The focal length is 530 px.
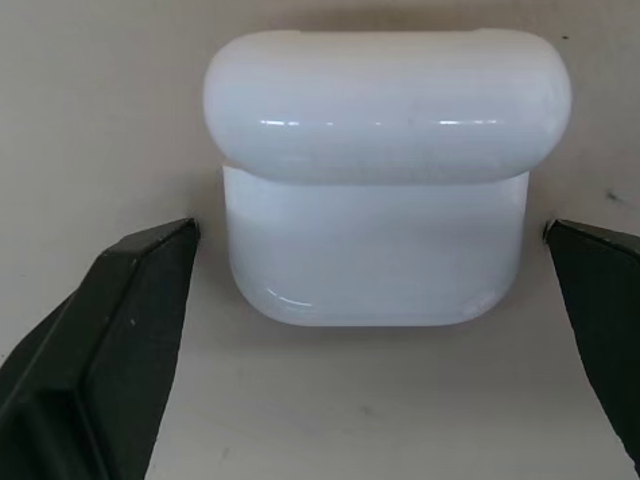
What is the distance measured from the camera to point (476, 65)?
0.224ft

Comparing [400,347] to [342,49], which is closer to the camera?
[342,49]

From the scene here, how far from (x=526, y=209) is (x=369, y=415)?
1.95 inches

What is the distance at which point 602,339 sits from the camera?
8.2 centimetres

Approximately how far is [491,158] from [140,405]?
0.059 m

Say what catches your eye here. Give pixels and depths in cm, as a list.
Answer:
- white case (386, 173): 7.3 cm

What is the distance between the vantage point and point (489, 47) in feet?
0.230

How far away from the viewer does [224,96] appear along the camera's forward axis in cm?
7.1

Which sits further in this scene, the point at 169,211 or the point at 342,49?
the point at 169,211

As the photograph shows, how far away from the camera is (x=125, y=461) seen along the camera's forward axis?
2.75 inches

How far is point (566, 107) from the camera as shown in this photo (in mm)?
71

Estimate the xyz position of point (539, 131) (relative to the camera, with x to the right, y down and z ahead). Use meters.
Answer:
(0.029, -0.014, 0.069)

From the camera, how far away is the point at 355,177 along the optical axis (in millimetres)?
74

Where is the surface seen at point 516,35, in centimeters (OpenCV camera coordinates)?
(2.7, -2.9, 7.2)

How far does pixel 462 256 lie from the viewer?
0.088 meters

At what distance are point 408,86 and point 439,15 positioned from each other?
0.084 feet

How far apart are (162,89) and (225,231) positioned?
0.092 feet
